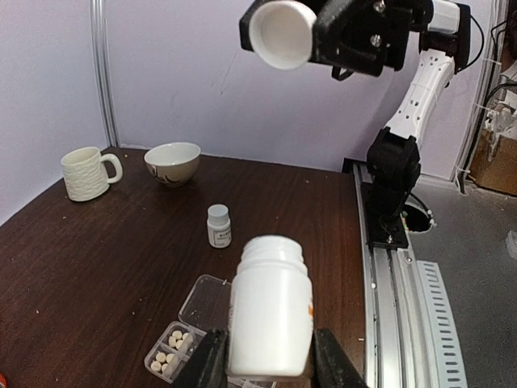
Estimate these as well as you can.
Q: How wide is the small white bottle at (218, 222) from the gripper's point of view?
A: About 32 millimetres, judging by the image.
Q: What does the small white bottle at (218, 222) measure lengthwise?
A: around 63 millimetres
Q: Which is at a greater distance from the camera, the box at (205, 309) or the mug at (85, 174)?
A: The mug lies farther out.
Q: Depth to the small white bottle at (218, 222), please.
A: Estimated at 369 millimetres.
